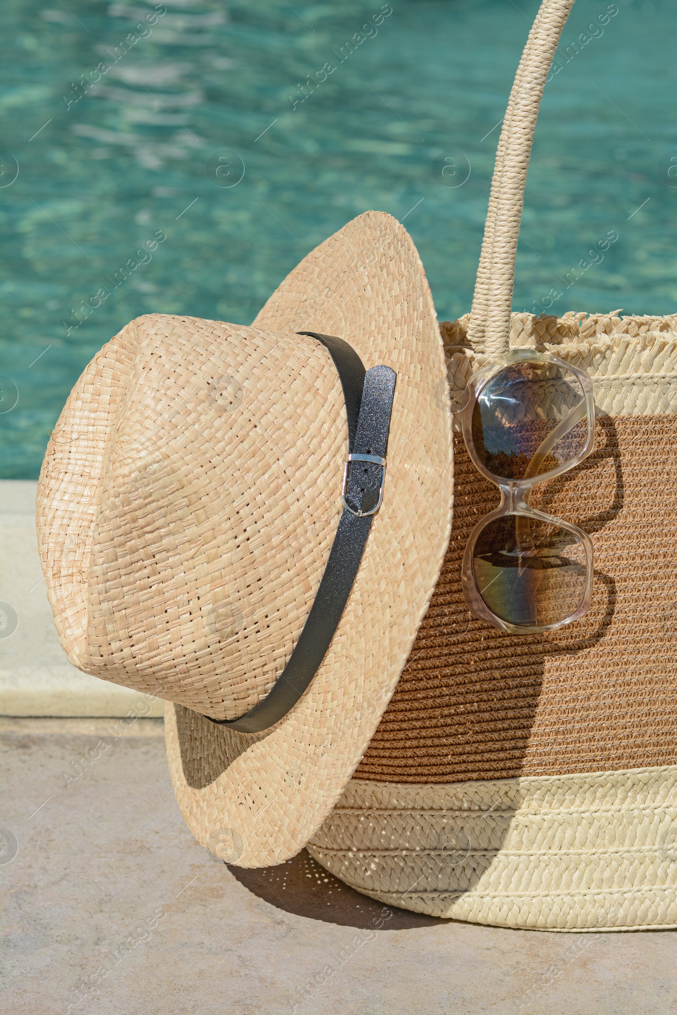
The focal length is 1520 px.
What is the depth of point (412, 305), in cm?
75.4
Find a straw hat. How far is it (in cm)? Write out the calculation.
Pixel: (251, 532)
Edges: (200, 841), (337, 232)
Size in pixels = √((337 − 200)² + (841 − 232)²) = 624 px
Physical size ≈ 30.9 cm
Depth = focal length × physical size ÷ size in pixels = 1520 × 30.9 ÷ 624 = 75.3 cm
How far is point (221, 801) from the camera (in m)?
0.84
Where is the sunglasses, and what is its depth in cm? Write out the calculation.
Pixel: (516, 459)
Edges: (526, 633), (528, 349)
Size in pixels = √((528 − 526)² + (633 − 349)²) = 284 px
Physical size ≈ 14.5 cm
Depth = focal length × physical size ÷ size in pixels = 1520 × 14.5 ÷ 284 = 77.6 cm
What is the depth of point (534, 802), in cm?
83.6
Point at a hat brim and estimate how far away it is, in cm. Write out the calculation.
Pixel: (389, 582)
Edges: (262, 866), (409, 237)
Size in pixels = √((409 − 262)² + (866 − 237)²) = 646 px
Physical size ≈ 32.4 cm
Depth = focal length × physical size ÷ size in pixels = 1520 × 32.4 ÷ 646 = 76.2 cm
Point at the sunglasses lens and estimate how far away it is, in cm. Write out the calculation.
Pixel: (530, 571)
Edges: (479, 534), (578, 606)
Size in pixels = √((578 − 479)² + (606 − 534)²) = 122 px
Physical size ≈ 6.2 cm
Depth = focal length × physical size ÷ size in pixels = 1520 × 6.2 ÷ 122 = 77.2 cm
